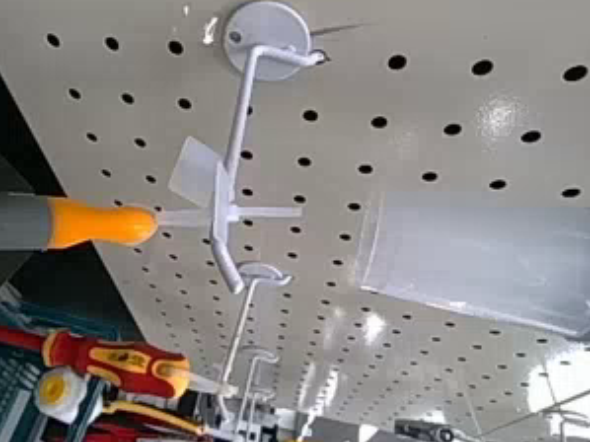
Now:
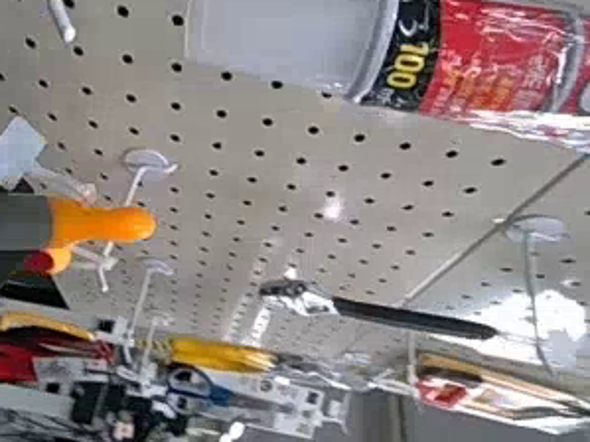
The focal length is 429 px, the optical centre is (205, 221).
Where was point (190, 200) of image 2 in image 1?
[303, 304]
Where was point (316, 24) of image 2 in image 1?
[533, 277]
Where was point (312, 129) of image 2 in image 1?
hidden
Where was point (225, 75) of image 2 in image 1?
[353, 205]
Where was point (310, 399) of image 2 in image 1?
out of view
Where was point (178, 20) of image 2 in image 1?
[304, 160]
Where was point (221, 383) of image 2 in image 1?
out of view
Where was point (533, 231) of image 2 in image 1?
out of view
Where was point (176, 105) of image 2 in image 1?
[296, 227]
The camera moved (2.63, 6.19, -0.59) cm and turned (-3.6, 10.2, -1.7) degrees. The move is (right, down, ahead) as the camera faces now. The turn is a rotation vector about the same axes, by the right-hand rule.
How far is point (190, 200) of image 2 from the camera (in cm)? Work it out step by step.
Match in image 1: (303, 304)
Lens distortion: small
Without the rotation = (303, 304) rotated by (3.6, -10.2, 1.7) degrees = (222, 276)
Shift in y = 276 - 200 = 76 px
Pixels from centre = 276 - 221 = 55 px
Depth = (focal length * move down - pixels from centre * move ahead) / shift = (429 * 6.19 - 55 * (-0.59)) / 76 = (2655.51 - (-32.45)) / 76 = 2687.96 / 76 = 35.4 cm
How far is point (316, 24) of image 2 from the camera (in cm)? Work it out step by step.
Match in image 1: (533, 277)
Lens distortion: small
Without the rotation = (533, 277) rotated by (3.6, -10.2, 1.7) degrees = (423, 253)
Shift in y = 253 - 24 = 229 px
Pixels from centre = 253 - 221 = 32 px
Depth = (focal length * move down - pixels from centre * move ahead) / shift = (429 * 6.19 - 32 * (-0.59)) / 229 = (2655.51 - (-18.88)) / 229 = 2674.39 / 229 = 11.7 cm
